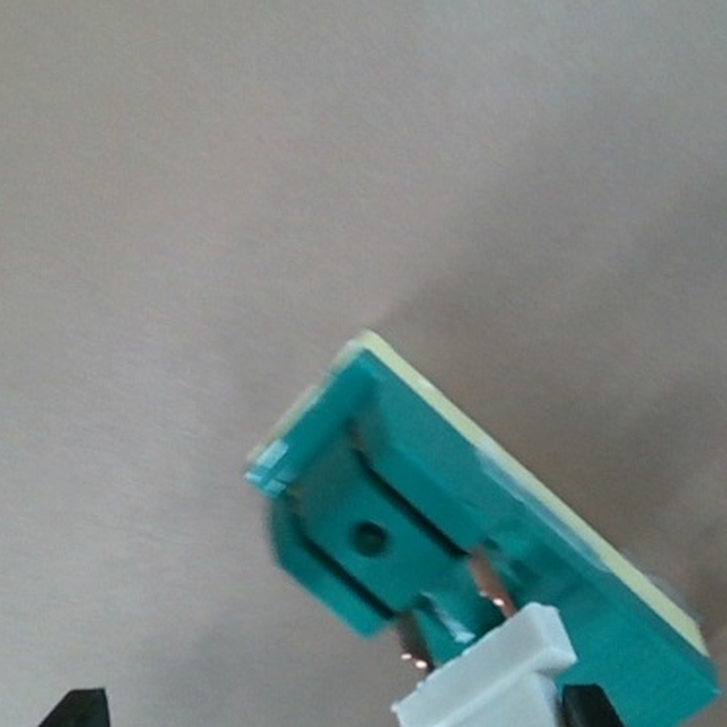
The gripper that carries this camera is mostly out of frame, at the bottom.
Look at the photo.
From the fingertips, the distance to the white lever @ (488, 702) comes to 3.4 centimeters.
